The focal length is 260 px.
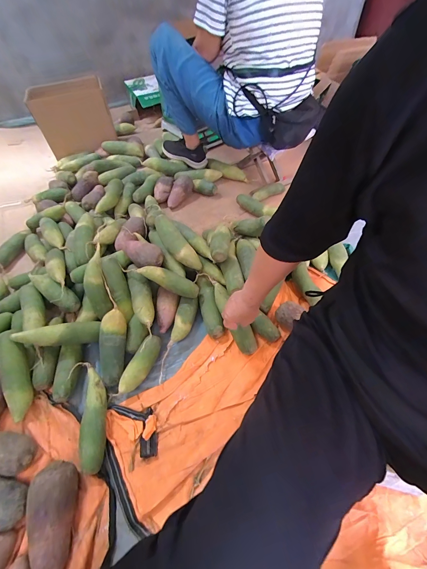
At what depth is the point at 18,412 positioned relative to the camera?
610 mm

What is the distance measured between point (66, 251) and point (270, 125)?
80.5 centimetres

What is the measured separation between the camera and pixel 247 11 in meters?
0.749

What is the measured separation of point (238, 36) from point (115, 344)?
96.7 centimetres

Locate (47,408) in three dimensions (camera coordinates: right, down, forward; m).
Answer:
(-0.405, 0.302, 0.641)

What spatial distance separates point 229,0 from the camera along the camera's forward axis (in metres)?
0.734

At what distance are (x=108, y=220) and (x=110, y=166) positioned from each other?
15.04 inches

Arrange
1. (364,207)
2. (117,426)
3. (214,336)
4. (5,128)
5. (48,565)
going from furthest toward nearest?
(5,128), (214,336), (117,426), (48,565), (364,207)

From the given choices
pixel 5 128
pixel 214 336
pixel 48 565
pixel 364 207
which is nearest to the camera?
pixel 364 207

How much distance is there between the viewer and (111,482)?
54.0 centimetres

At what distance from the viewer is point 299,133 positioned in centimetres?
94.6

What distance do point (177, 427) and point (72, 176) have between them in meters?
1.138

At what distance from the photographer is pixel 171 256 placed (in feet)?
2.589

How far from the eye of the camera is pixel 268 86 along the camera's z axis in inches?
33.28

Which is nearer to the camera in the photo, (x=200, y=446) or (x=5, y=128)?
(x=200, y=446)

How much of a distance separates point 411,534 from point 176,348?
0.594m

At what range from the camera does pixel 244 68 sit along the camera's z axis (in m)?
0.858

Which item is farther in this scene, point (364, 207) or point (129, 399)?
point (129, 399)

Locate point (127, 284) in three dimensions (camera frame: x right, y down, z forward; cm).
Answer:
(-24.8, -0.1, 76.0)

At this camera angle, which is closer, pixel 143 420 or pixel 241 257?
pixel 143 420

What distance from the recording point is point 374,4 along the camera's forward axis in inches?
71.56

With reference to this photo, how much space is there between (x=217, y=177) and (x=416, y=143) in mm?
1130

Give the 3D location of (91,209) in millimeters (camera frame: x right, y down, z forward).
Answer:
(-497, -304, 1069)
